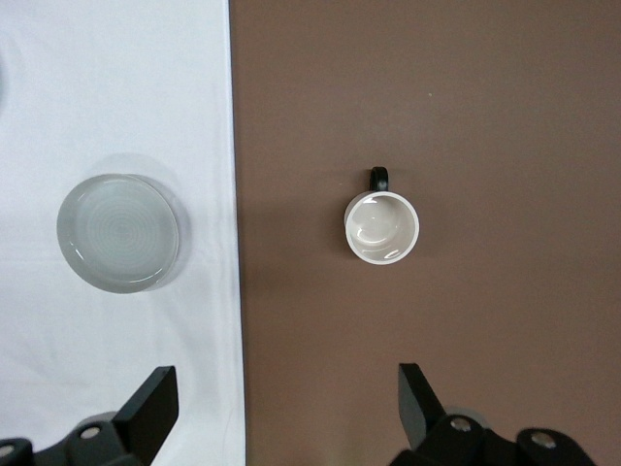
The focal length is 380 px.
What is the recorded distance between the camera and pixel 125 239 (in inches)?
22.54

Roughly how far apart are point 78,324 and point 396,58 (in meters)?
0.64

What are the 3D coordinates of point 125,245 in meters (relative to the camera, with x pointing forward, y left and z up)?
(0.574, 0.288, -0.016)

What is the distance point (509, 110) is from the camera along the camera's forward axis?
1.742ft

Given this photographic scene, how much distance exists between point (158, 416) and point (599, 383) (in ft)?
2.39

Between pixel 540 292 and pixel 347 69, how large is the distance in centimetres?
44.9

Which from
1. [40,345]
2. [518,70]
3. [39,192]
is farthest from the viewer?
[40,345]

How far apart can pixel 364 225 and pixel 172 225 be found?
28.9 centimetres

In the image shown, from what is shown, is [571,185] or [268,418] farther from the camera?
[268,418]

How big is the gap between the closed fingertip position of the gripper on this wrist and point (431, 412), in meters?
0.07

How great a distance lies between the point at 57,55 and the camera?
0.53 metres

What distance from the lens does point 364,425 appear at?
2.072 feet

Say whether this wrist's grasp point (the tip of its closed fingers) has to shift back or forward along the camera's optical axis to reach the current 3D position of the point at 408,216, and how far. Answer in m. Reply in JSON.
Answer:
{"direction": "forward", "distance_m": 0.344}

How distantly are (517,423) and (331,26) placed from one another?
0.69 meters

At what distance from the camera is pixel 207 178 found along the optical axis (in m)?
0.56

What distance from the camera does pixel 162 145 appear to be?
54.8 cm

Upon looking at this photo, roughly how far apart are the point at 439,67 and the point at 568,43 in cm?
17.8

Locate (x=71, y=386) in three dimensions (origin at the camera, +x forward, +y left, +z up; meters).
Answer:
(0.628, 0.408, -0.257)

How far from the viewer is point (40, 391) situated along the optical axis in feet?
2.07

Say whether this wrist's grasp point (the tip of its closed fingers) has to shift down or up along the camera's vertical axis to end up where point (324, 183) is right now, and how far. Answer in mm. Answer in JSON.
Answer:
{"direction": "up", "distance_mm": 134}

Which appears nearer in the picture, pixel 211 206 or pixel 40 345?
pixel 211 206

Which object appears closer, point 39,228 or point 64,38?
point 64,38

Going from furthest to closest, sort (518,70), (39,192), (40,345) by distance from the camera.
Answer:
1. (40,345)
2. (39,192)
3. (518,70)

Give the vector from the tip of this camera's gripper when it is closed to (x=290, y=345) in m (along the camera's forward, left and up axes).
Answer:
(0.443, 0.025, -0.119)

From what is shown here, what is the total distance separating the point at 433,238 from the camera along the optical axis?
1.868 feet

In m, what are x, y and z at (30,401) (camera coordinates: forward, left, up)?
(0.635, 0.482, -0.285)

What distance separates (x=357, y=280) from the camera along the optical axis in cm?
58.4
